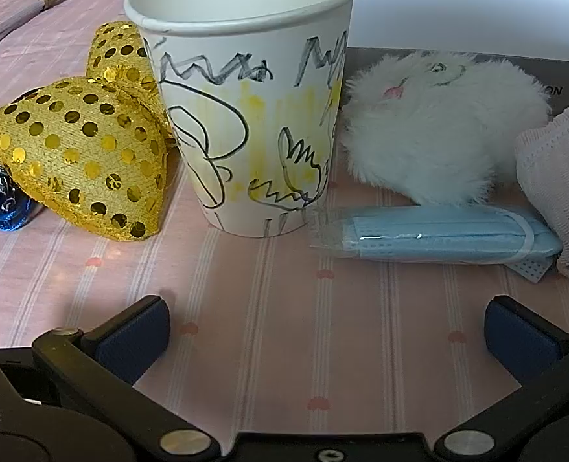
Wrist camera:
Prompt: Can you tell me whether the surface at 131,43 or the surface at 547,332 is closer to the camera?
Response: The surface at 547,332 is nearer.

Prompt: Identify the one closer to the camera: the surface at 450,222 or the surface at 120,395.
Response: the surface at 120,395

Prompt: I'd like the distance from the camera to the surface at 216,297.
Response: Maybe 0.161 m.

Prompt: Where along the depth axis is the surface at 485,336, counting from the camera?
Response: Around 0.136 m.

